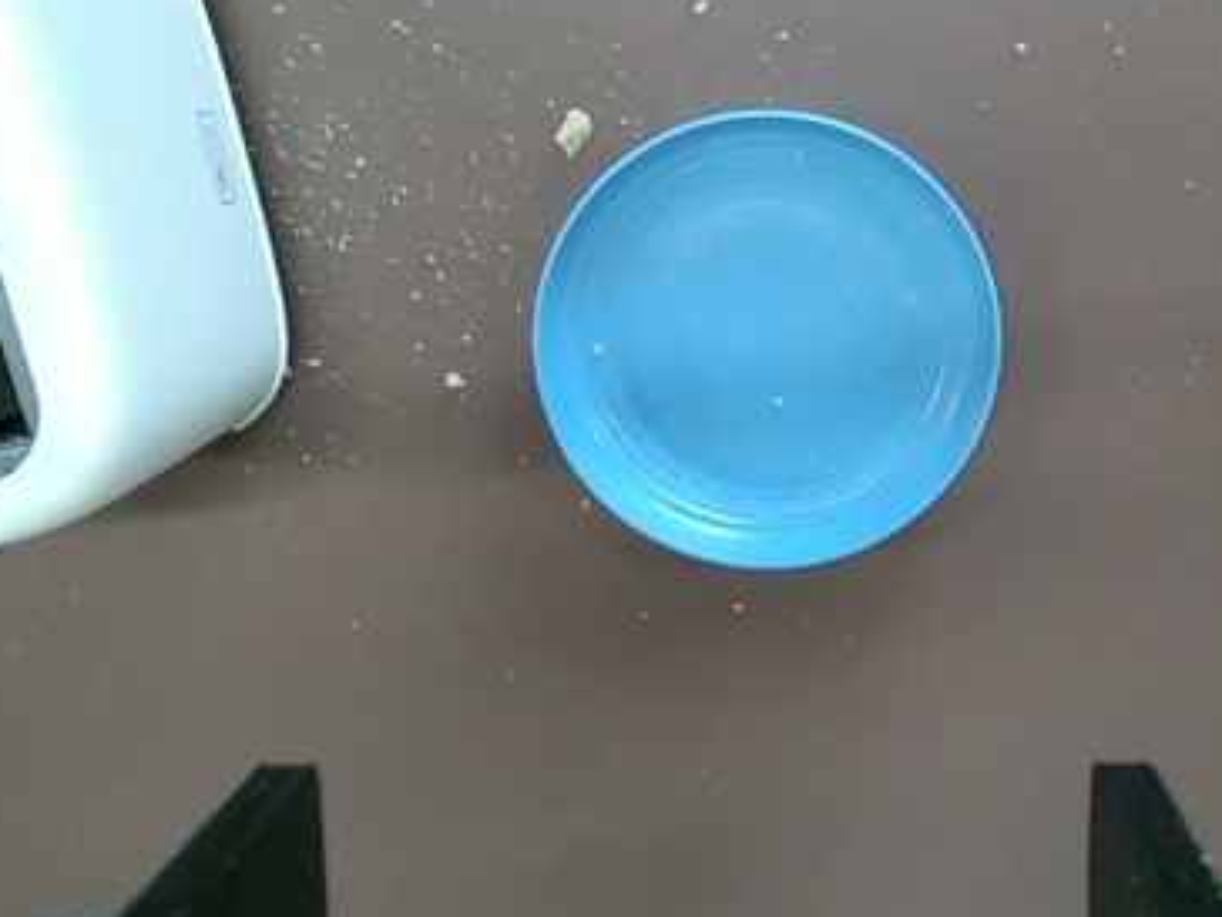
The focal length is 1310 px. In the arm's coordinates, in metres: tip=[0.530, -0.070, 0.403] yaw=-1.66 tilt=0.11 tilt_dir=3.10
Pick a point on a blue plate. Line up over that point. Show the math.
Blue plate: pixel (763, 300)
Going straight down, the gripper lands at: (764, 259)
Gap right in the image ~ 0.000 m
Gap up in the image ~ -0.018 m
Image right, in the arm's axes = (cos(yaw), sin(yaw)) = (cos(-1.66), sin(-1.66)) = (-0.089, -0.996)
Image up, in the arm's axes = (-sin(yaw), cos(yaw)) = (0.996, -0.089)
Move = gap right * image right + gap up * image up = 0.000 * (-0.089, -0.996) + (-0.018) * (0.996, -0.089) = (-0.018, 0.002) m
New position = tip + move = (0.530, -0.070) + (-0.018, 0.002) = (0.512, -0.068) m
Length of the move = sqrt((-0.018)**2 + 0.002**2) = 0.018 m
Lined up to begin with (within 0.02 m)? 0.018 < 0.02, so yes
